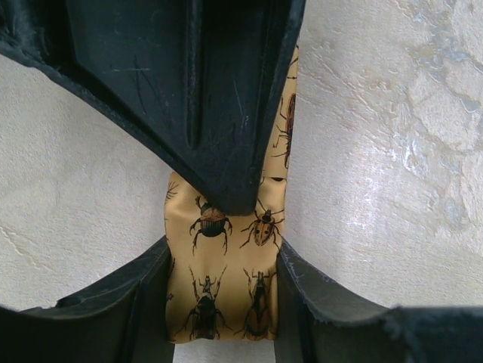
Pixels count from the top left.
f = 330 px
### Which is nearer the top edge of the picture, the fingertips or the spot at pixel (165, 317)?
The fingertips.

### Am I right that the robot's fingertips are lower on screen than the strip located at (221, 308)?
No.

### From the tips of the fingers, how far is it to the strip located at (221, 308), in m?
Approximately 0.041 m.

